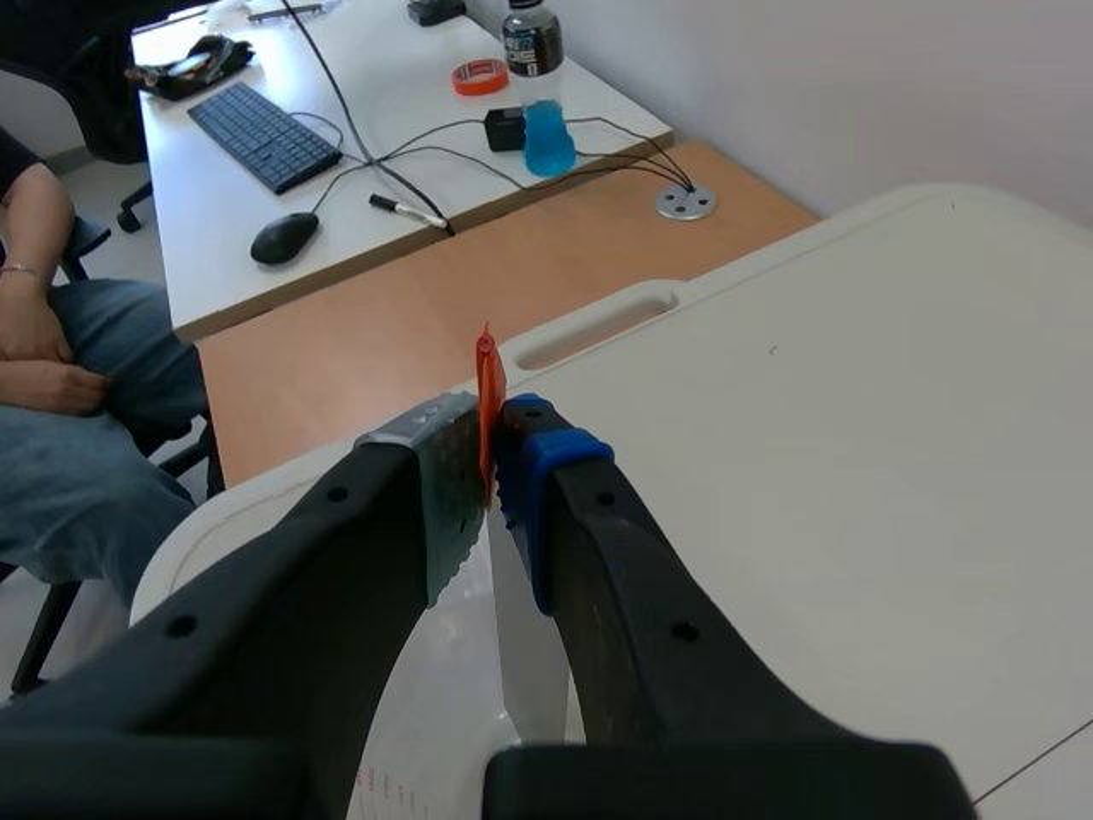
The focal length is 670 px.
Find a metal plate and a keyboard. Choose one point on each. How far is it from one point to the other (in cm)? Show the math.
Metal plate: at (680, 205), depth ~ 81.4 cm
Keyboard: at (275, 146), depth ~ 101.6 cm
Offset in the image plane ~ 60.1 cm
Depth offset = 101.6 - 81.4 = 20.2 cm
Straight-line distance = sqrt(offset in the image plane**2 + depth offset**2) = sqrt(60.1**2 + 20.2**2) = 63.4 cm
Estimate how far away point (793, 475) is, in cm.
30.5
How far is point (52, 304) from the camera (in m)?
0.995
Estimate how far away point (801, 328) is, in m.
0.361
